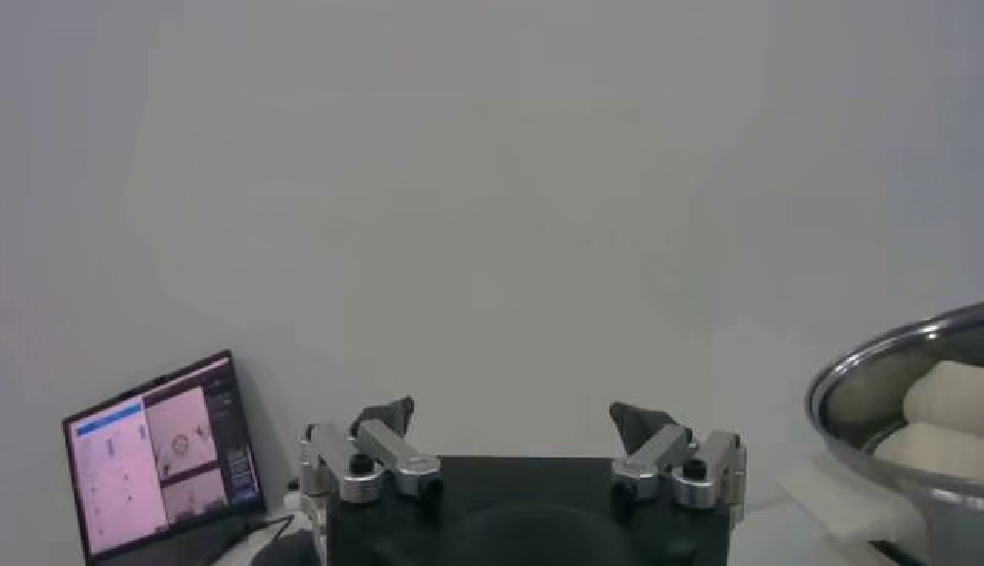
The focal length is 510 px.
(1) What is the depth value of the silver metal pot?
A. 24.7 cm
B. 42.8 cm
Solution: B. 42.8 cm
